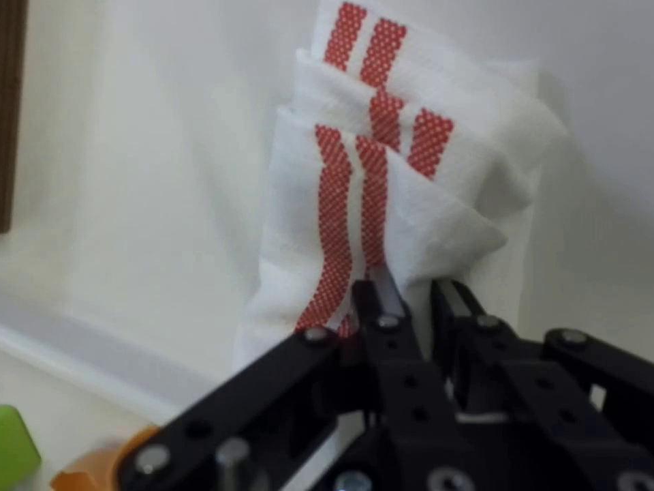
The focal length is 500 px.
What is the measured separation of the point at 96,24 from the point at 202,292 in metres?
0.123

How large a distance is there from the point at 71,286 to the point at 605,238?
9.18 inches

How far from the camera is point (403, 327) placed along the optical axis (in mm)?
127

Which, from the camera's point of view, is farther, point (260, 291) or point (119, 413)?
point (119, 413)

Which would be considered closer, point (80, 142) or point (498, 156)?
point (498, 156)

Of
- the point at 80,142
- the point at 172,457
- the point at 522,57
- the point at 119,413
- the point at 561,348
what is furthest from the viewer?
the point at 119,413

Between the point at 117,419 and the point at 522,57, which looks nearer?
the point at 522,57

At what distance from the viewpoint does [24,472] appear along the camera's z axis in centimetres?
27.3

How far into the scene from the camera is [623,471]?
0.248ft

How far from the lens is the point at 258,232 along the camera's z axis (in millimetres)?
208

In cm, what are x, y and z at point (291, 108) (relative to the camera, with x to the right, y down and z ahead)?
(-1.2, -4.4, 16.1)

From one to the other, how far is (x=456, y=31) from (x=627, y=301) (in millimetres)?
109

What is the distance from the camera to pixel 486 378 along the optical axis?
0.375 feet

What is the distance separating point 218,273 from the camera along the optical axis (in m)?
0.219

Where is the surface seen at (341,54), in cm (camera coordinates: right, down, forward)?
(0.4, -5.7, 15.1)

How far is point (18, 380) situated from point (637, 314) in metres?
0.298

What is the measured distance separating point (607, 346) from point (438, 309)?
0.146ft

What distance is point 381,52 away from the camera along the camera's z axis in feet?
0.484

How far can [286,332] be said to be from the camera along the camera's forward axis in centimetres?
16.7

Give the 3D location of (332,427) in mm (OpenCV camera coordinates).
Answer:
(1, 45, 123)

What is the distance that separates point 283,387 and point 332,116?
0.086 metres

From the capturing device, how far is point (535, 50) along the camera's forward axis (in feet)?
0.544

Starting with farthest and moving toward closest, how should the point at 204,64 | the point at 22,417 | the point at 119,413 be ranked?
the point at 22,417, the point at 119,413, the point at 204,64
